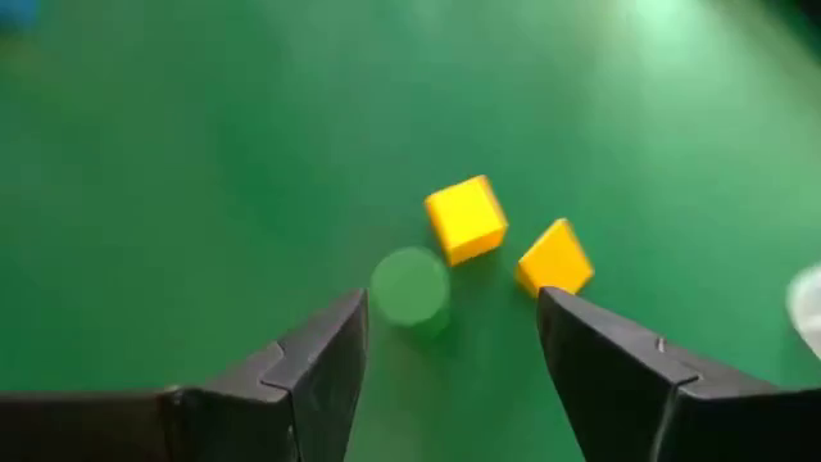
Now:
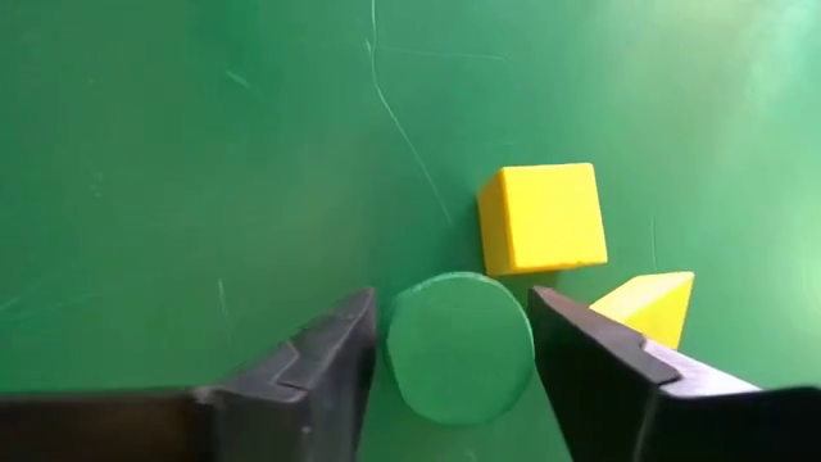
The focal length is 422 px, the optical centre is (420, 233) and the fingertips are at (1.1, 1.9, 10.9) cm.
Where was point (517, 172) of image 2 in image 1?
[439, 194]
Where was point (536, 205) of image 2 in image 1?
[455, 209]
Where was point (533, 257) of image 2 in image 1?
[461, 237]
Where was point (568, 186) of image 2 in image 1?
[472, 192]
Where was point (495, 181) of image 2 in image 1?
[431, 204]
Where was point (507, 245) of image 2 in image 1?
[444, 235]
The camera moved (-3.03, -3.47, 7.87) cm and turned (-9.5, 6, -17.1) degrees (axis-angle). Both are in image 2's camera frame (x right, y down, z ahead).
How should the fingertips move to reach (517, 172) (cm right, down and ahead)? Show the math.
Same point in image 1: (439, 194)
Lens distortion: small
Without the rotation = (439, 194) rotated by (9.5, -6, 17.1) degrees = (417, 124)
Shift in x = 417 - 517 = -100 px
Pixels from centre = 417 - 420 = -3 px
Depth = (focal length * move right - pixels from centre * move ahead) / shift = (422 * (-3.03) - (-3) * 7.87) / (-100) = (-1278.66 - (-23.61)) / (-100) = -1255.05 / (-100) = 12.6 cm
Right of the camera = (x - centre x) * depth / focal length = (517 - 420) * 12.6 / 422 = 2.9 cm
Down from the camera = (y - centre y) * depth / focal length = (172 - 233) * 12.6 / 422 = -1.8 cm
From the fingertips = (right, down, depth) - fingertips = (2.9, -1.8, 12.6) - (1.1, 1.9, 10.9) = (1.8, -3.7, 1.7) cm
Between the fingers? no
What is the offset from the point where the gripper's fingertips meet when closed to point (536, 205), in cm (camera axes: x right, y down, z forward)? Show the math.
Same point in image 1: (455, 209)
Lens distortion: small
Without the rotation = (455, 209) rotated by (9.5, -6, 17.1) degrees = (428, 144)
Shift in x = 428 - 536 = -108 px
Pixels from centre = 428 - 420 = 8 px
Depth = (focal length * move right - pixels from centre * move ahead) / shift = (422 * (-3.03) - 8 * 7.87) / (-108) = (-1278.66 - 62.96) / (-108) = -1341.62 / (-108) = 12.4 cm
Right of the camera = (x - centre x) * depth / focal length = (536 - 420) * 12.4 / 422 = 3.4 cm
Down from the camera = (y - centre y) * depth / focal length = (205 - 233) * 12.4 / 422 = -0.8 cm
From the fingertips = (right, down, depth) - fingertips = (3.4, -0.8, 12.4) - (1.1, 1.9, 10.9) = (2.3, -2.7, 1.5) cm
Between the fingers? no
